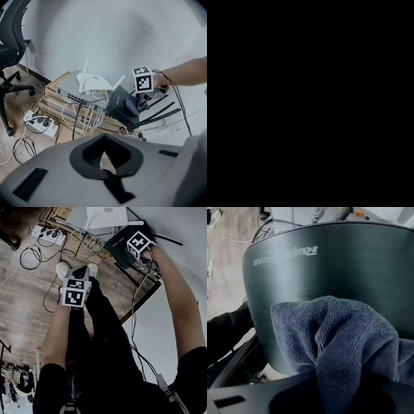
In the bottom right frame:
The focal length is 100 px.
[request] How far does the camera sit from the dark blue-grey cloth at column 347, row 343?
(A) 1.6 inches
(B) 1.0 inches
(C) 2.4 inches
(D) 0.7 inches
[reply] C
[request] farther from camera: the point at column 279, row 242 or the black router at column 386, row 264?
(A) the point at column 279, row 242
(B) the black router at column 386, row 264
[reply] A
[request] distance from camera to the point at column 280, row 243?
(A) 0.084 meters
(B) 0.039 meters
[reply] A
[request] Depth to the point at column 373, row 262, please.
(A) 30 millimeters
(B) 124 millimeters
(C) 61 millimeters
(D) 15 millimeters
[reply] C
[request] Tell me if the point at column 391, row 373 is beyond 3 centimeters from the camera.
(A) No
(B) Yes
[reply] B
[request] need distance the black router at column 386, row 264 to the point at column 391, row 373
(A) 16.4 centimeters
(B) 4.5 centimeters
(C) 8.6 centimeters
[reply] C
